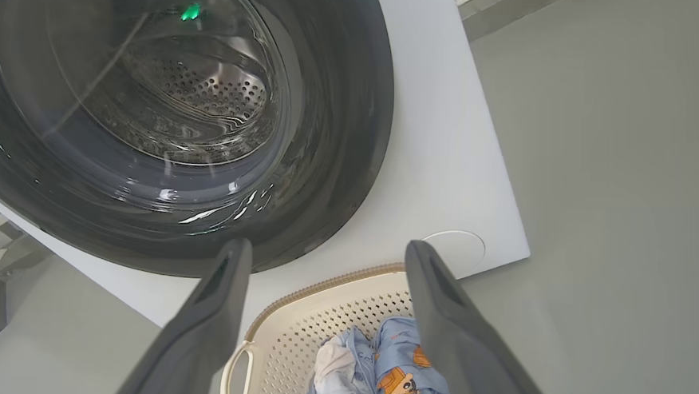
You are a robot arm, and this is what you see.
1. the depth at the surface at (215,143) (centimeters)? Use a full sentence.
The range from the camera to the surface at (215,143) is 47.7 cm.
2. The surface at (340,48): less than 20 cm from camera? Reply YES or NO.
NO.
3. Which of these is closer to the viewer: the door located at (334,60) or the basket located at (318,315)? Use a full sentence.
Comparing how far the door located at (334,60) and the basket located at (318,315) are from the camera, the nearer is the door.
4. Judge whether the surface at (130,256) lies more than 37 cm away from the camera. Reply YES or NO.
YES.
